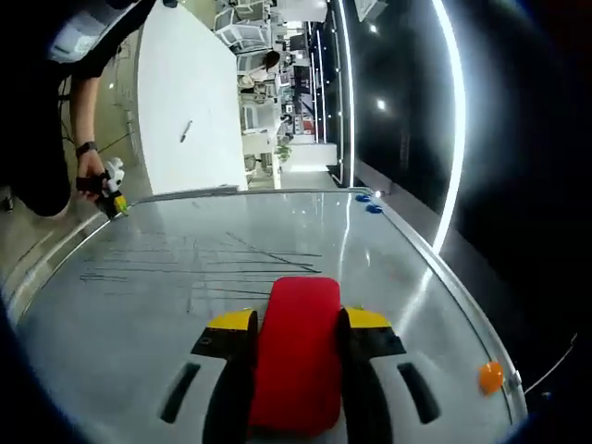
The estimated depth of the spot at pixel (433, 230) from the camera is 6 feet.
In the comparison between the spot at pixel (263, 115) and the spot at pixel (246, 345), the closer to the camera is the spot at pixel (246, 345).
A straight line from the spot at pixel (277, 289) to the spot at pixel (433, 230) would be 7 feet long.
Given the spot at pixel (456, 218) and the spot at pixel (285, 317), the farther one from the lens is the spot at pixel (456, 218).
